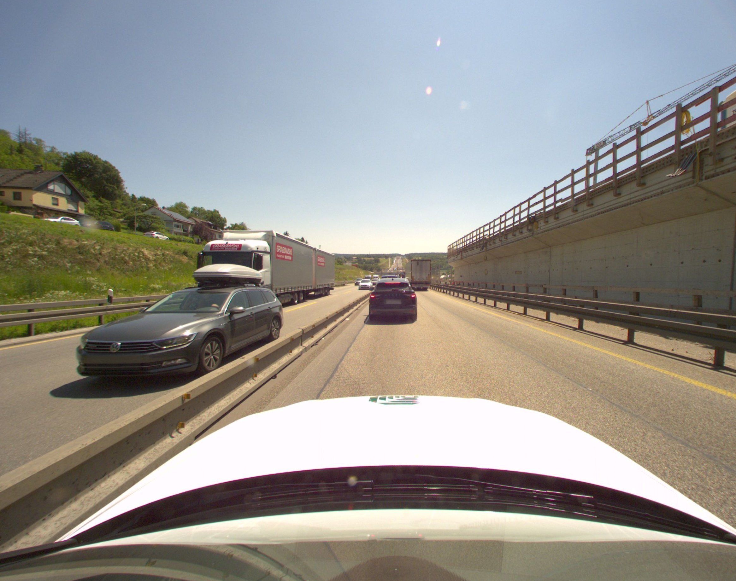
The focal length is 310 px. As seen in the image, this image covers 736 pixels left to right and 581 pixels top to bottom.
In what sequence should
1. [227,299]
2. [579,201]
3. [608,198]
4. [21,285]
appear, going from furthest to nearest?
[21,285] → [579,201] → [608,198] → [227,299]

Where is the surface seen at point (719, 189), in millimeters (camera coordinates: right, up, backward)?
(9487, 2671, -7492)

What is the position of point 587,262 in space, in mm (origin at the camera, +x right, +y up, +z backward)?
(10801, 1341, -14272)

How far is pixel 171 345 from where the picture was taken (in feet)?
17.8

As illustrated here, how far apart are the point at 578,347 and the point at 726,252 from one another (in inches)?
247

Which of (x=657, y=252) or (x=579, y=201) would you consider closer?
(x=657, y=252)

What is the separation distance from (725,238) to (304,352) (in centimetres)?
1195

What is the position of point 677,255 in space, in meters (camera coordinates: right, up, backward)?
(10.38, 1.13, -9.48)

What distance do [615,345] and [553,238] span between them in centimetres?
1169

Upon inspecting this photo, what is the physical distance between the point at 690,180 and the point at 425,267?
3076 centimetres

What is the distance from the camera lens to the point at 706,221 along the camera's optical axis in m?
8.52

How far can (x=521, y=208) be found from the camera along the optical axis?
19215 millimetres

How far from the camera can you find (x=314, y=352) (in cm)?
670

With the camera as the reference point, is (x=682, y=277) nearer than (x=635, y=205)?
Yes

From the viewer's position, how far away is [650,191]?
928 cm

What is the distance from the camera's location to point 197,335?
18.3 ft

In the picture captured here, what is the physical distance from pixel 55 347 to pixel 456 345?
31.2 ft

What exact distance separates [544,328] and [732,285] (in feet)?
16.7

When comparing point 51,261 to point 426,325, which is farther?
point 51,261

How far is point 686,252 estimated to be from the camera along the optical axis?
30.1 ft

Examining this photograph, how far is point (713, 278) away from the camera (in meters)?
8.36

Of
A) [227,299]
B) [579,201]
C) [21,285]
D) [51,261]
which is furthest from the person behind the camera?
[51,261]

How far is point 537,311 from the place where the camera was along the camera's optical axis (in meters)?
13.4
